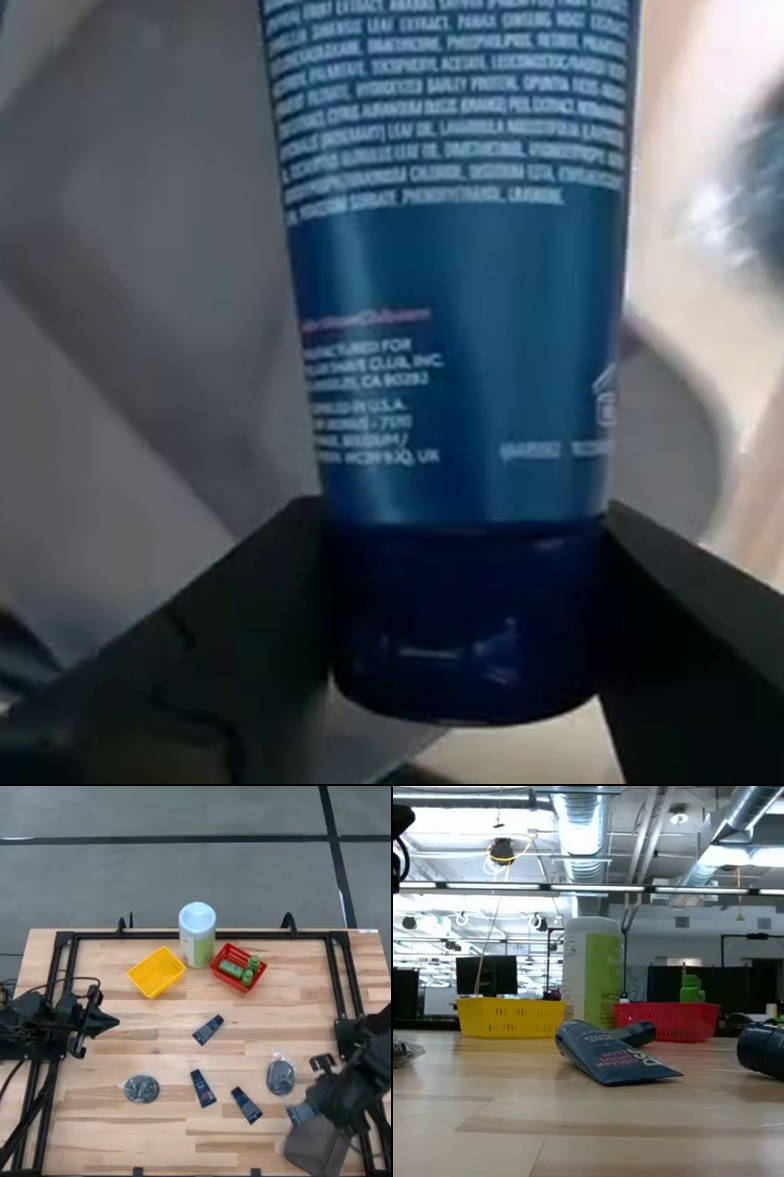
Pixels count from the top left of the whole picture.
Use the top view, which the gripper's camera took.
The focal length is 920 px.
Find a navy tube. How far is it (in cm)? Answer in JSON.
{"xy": [451, 261], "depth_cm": 8.1}
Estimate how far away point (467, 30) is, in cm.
7.8
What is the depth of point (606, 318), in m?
0.086
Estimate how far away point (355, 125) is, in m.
0.080
